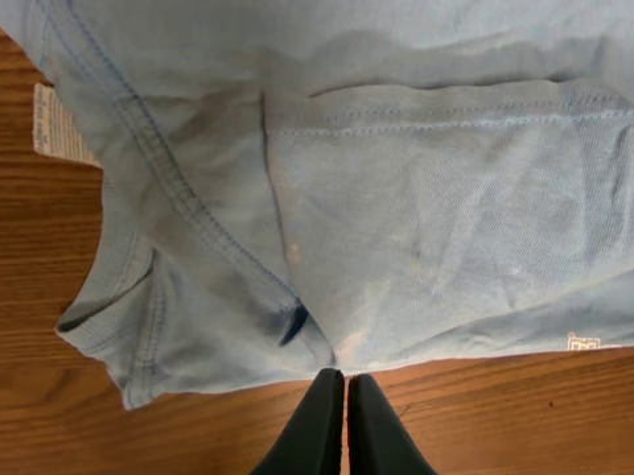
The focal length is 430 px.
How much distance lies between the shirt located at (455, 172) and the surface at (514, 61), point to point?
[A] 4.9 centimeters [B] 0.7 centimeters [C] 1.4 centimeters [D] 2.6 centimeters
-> A
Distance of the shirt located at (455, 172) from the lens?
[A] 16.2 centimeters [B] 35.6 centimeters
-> A
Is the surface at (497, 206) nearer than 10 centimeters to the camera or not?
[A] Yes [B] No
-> B
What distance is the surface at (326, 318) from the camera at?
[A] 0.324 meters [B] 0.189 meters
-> B
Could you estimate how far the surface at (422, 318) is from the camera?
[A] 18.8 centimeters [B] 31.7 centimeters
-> A
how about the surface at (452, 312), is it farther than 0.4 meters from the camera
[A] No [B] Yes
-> A
